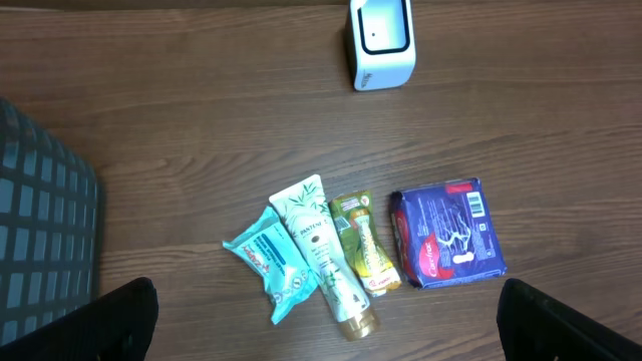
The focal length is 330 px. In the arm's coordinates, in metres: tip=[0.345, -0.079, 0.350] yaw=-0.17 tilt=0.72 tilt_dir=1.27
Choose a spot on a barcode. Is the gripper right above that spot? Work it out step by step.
Barcode: pixel (475, 205)
Where the gripper would land: (290, 274)
Error right in the picture ≈ 0.240 m
Error up in the picture ≈ 0.091 m
Picture right, in the arm's axes = (cos(yaw), sin(yaw)) = (cos(-0.17), sin(-0.17)) = (0.986, -0.169)
Picture up, in the arm's axes = (-sin(yaw), cos(yaw)) = (0.169, 0.986)
Move = error right · picture right + error up · picture up = 0.240 · (0.986, -0.169) + 0.091 · (0.169, 0.986) = (0.252, 0.049) m
Goal = tip + move = (0.345, -0.079) + (0.252, 0.049) = (0.597, -0.030) m
Distance to move = √(0.252² + 0.049²) = 0.257 m
Lined up (within 0.02 m)? 0.257 ≥ 0.02, so no
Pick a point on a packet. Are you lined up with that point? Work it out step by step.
Packet: pixel (264, 246)
Where the gripper would land: (290, 274)
Error right in the picture ≈ -0.034 m
Error up in the picture ≈ 0.035 m
Picture right, in the arm's axes = (cos(yaw), sin(yaw)) = (cos(-0.17), sin(-0.17)) = (0.986, -0.169)
Picture up, in the arm's axes = (-sin(yaw), cos(yaw)) = (0.169, 0.986)
Move = error right · picture right + error up · picture up = -0.034 · (0.986, -0.169) + 0.035 · (0.169, 0.986) = (-0.028, 0.040) m
Goal = tip + move = (0.345, -0.079) + (-0.028, 0.040) = (0.317, -0.039) m
Distance to move = √((-0.028)² + 0.040²) = 0.049 m
Lined up (within 0.02 m)? 0.049 ≥ 0.02, so no
